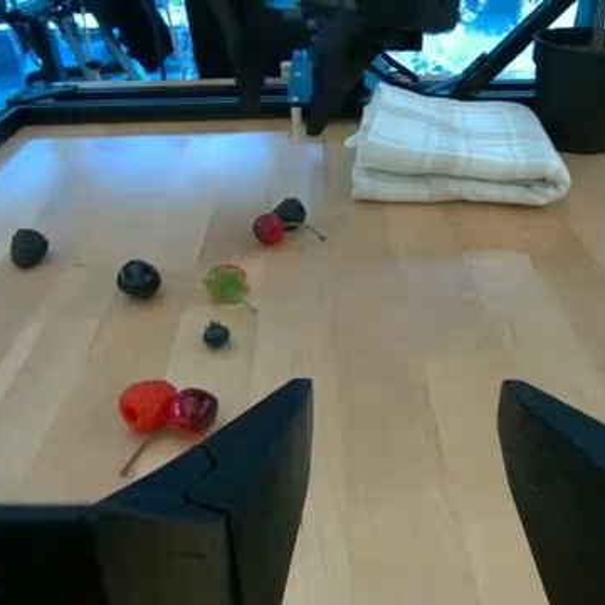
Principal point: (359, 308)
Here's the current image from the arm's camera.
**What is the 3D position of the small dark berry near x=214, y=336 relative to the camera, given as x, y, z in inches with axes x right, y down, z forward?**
(-3.2, 0.6, 11.9)

